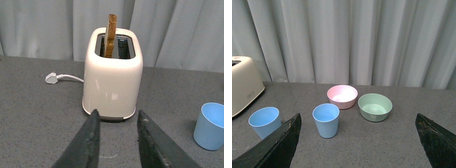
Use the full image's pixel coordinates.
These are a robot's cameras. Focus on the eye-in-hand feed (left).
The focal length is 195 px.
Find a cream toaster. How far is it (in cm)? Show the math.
Pixel: (112, 77)
Edge pixels: (84, 71), (141, 76)
Size in pixels = √((141 − 84)² + (76 − 71)²) = 57 px
Real size ≈ 12.2 cm
Distance = focal length × real size / size in pixels = 195 × 12.2 / 57 = 41.7 cm
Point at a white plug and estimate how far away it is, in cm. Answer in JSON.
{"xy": [53, 77], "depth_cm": 59.3}
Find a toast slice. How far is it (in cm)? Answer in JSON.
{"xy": [111, 35], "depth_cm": 39.2}
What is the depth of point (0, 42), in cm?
70.9
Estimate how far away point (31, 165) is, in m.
0.37
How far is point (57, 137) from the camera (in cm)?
42.9
